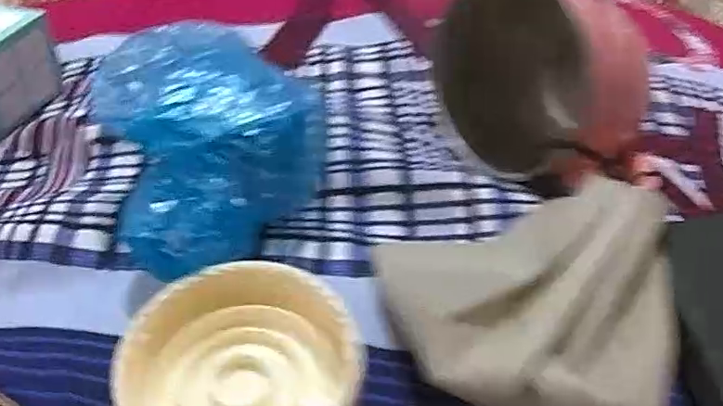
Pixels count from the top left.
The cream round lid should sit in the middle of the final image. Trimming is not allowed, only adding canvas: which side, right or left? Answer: Left.
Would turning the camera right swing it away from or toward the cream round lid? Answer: Away from.
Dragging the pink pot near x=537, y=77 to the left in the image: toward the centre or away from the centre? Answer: Toward the centre.
